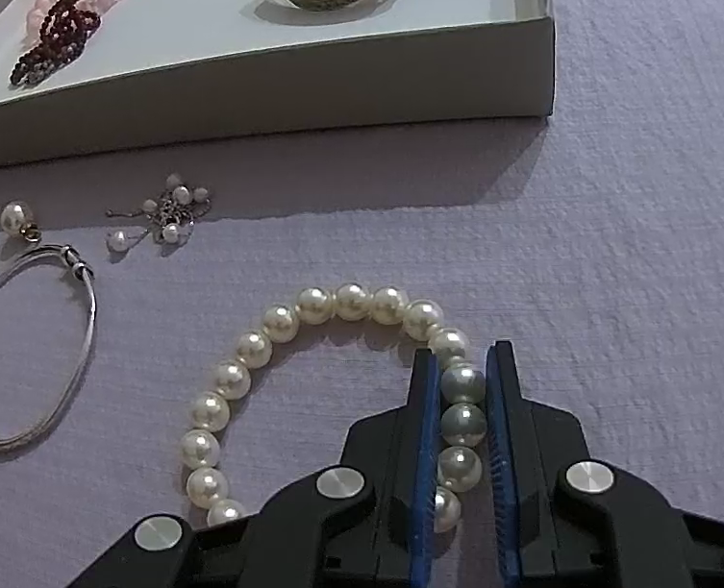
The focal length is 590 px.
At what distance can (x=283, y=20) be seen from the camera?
23.3 centimetres

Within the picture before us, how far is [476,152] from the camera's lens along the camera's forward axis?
0.168m

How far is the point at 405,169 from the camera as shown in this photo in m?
0.170

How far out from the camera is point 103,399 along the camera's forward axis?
0.152 meters

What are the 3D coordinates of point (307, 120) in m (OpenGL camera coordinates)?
(-0.018, 0.054, -0.181)

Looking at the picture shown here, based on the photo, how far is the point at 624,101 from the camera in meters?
0.166

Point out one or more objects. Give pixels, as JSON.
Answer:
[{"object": "white pearl bracelet", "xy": [312, 311]}]

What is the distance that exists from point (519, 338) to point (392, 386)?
0.102ft

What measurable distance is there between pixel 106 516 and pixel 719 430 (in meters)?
0.144

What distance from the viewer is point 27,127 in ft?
0.658

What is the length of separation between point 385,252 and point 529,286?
3.9 cm

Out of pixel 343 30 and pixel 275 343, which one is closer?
pixel 275 343

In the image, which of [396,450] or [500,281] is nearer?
[396,450]

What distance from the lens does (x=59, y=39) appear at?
0.880 ft

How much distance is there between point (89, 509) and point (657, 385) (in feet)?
0.460

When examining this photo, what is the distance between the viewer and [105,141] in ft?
0.664

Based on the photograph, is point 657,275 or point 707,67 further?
point 707,67

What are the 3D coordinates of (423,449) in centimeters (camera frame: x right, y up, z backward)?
(0.9, -2.4, -9.0)
